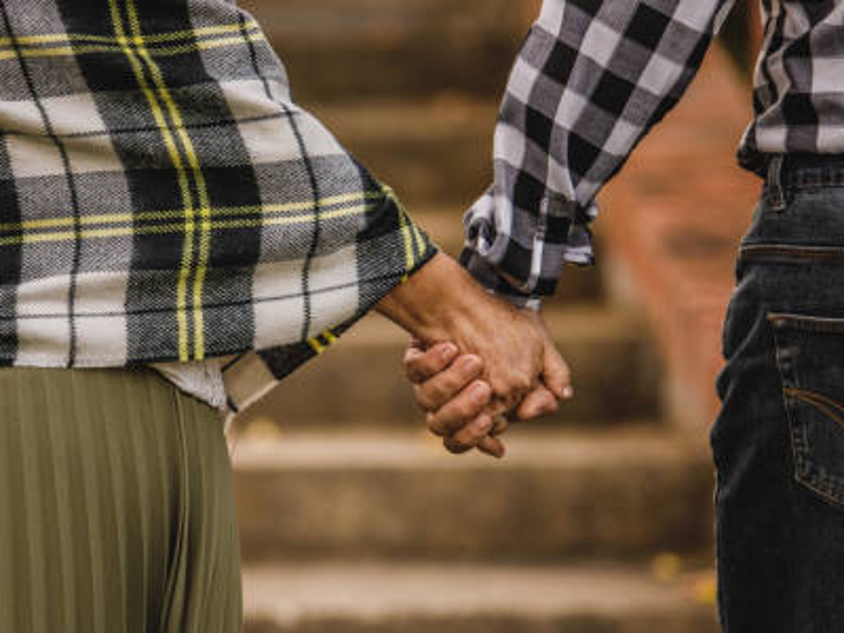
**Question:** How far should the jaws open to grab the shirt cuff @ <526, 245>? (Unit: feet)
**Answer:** approx. 0.3ft

